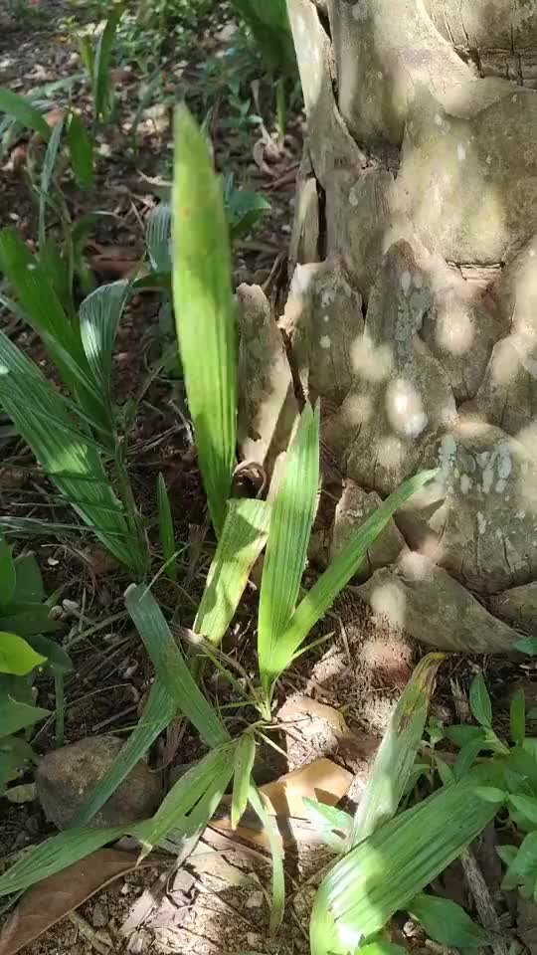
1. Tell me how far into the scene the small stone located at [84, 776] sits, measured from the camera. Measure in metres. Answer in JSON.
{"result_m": 0.839}
